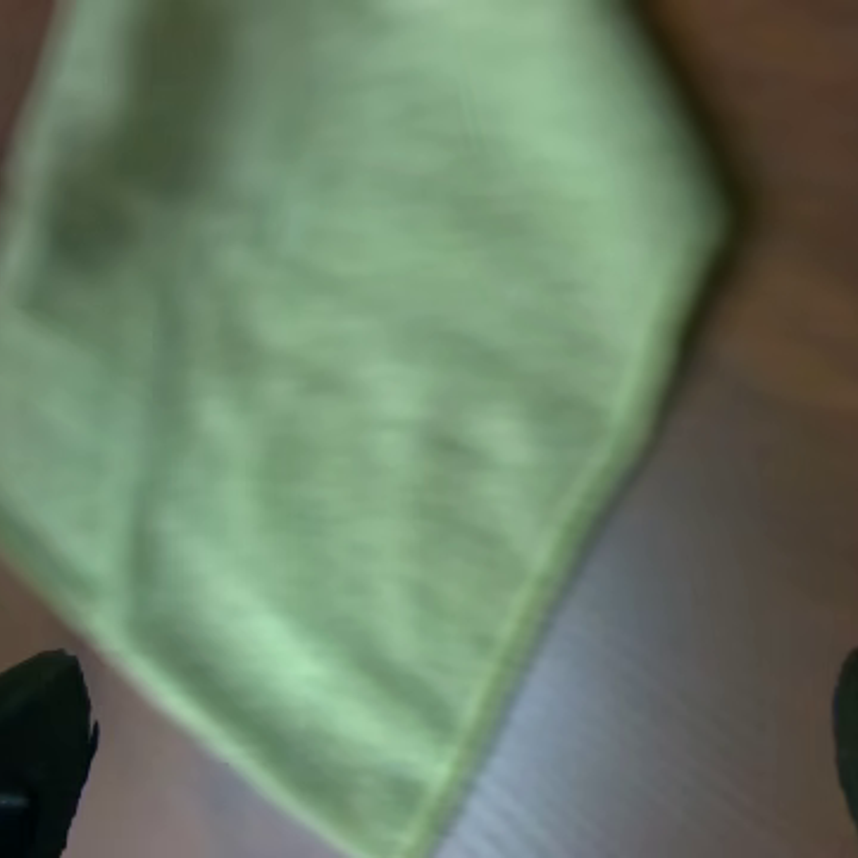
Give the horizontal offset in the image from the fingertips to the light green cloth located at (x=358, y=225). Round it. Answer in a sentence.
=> Centering the tool tip on the light green cloth located at (x=358, y=225) calls for a sideways translation of 3 centimeters to the left.
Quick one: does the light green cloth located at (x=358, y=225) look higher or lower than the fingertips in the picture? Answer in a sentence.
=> The light green cloth located at (x=358, y=225) is higher in the picture.
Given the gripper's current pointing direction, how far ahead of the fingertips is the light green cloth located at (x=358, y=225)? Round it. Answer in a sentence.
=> Measured along the approach axis, the fingertips are short of the light green cloth located at (x=358, y=225) by 20 centimeters.
